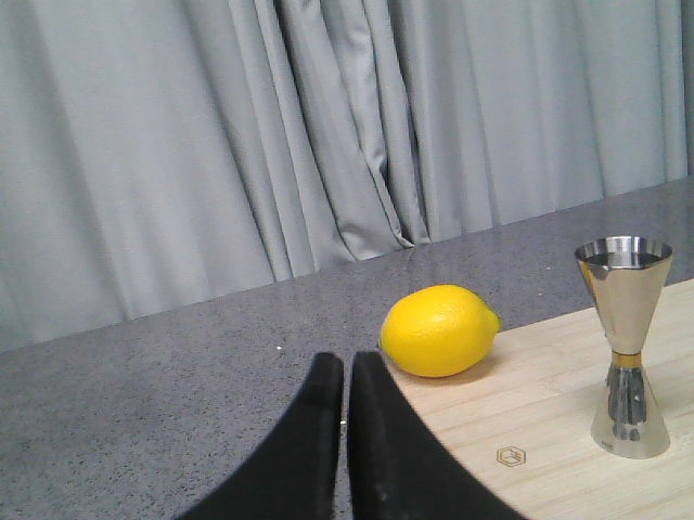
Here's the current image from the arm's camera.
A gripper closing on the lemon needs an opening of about 8 cm.
